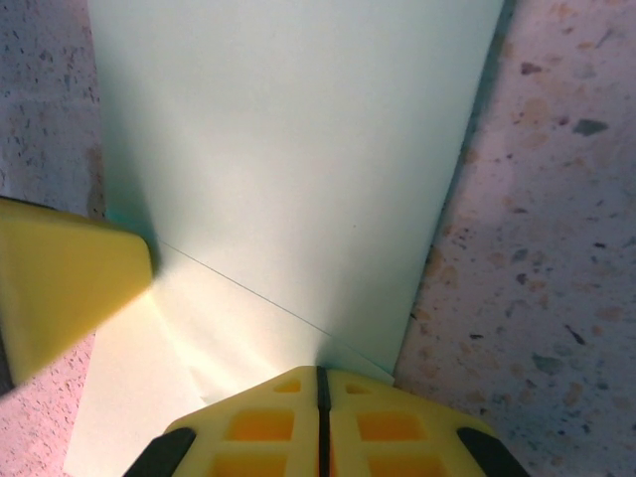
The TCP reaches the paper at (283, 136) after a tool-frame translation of 0.009 metres left, 0.056 metres up and 0.013 metres forward.
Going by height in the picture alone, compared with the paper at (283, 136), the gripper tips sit lower.
